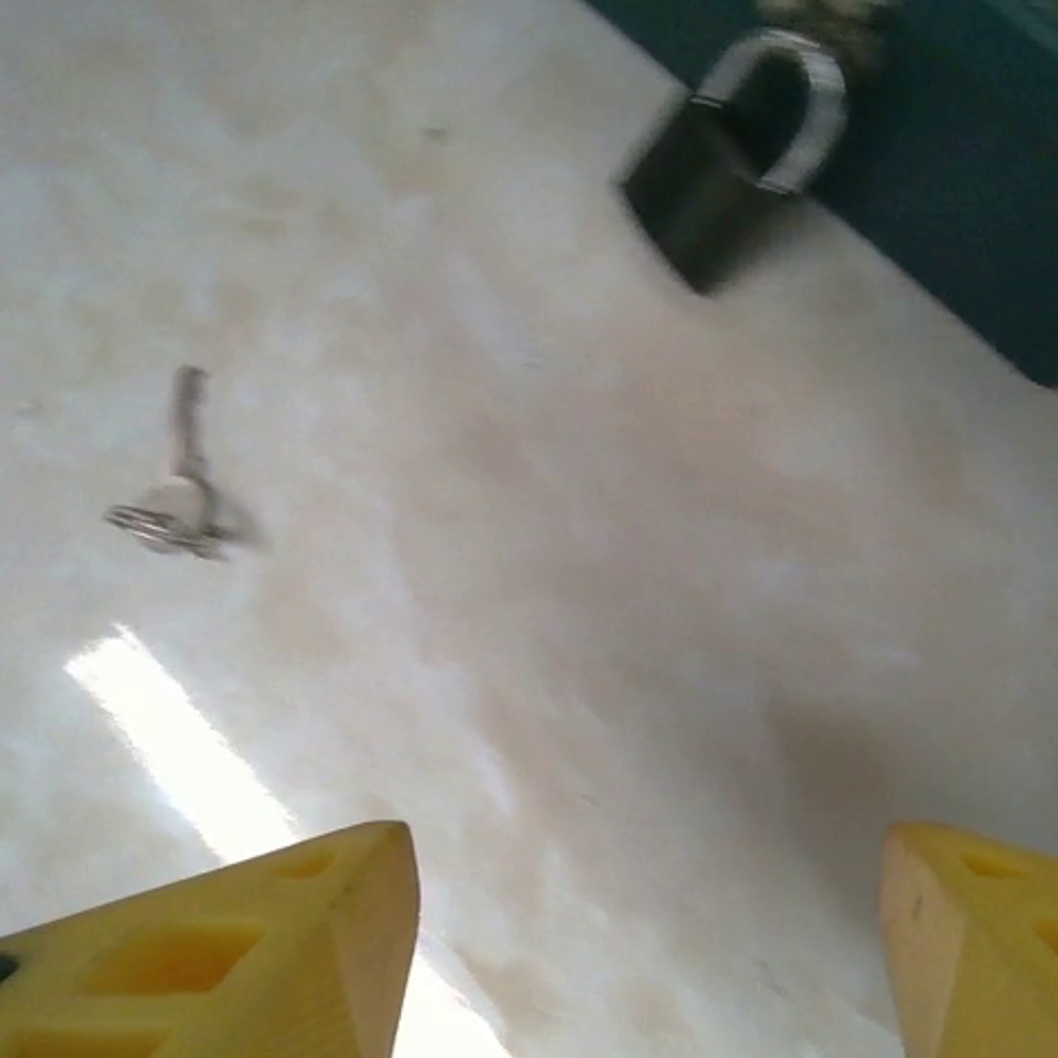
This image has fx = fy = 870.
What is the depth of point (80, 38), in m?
0.195
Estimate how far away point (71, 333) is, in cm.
18.5
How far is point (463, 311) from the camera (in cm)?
18.9
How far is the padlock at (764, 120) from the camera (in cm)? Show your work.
Physical size ~ 4.8 cm
Edges: (652, 239), (828, 54)
Size in the image = sqrt((828 - 652)**2 + (239 - 54)**2) = 255 px
Depth = focal length * physical size / size in the image = 870 * 4.8 / 255 = 16.4 cm
